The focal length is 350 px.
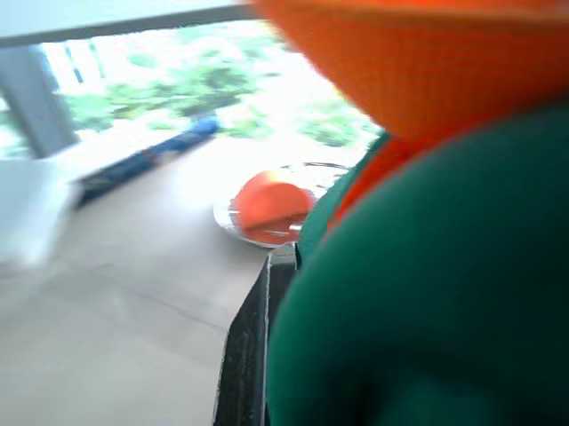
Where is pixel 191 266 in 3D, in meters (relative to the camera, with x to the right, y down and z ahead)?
(-0.099, 0.061, 0.393)

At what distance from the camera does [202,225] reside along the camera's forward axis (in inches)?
18.01

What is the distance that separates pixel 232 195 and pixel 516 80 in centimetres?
46.7

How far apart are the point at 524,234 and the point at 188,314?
0.327 metres

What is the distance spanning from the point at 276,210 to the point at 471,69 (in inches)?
14.88

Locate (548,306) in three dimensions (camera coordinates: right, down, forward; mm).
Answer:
(38, 13, 50)

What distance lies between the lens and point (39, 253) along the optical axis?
1.478 feet

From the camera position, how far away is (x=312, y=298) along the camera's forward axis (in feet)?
0.205

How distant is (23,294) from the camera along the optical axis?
390 mm

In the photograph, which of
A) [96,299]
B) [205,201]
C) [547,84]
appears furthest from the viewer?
[205,201]

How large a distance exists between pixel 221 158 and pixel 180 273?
0.297 m

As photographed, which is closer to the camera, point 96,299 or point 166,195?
point 96,299

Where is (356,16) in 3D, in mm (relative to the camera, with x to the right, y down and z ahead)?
(12, -30, 53)

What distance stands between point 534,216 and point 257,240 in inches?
14.54

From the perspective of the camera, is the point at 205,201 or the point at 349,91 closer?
the point at 349,91

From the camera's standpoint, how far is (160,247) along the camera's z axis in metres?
0.430

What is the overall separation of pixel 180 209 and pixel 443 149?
47.5cm

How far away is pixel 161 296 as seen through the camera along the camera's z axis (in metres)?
0.361

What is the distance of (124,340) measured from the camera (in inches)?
12.61

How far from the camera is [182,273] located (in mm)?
387

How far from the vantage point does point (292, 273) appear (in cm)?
7.9

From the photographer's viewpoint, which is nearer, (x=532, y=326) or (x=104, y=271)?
(x=532, y=326)

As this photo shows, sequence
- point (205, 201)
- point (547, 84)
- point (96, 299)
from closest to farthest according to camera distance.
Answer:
point (547, 84)
point (96, 299)
point (205, 201)
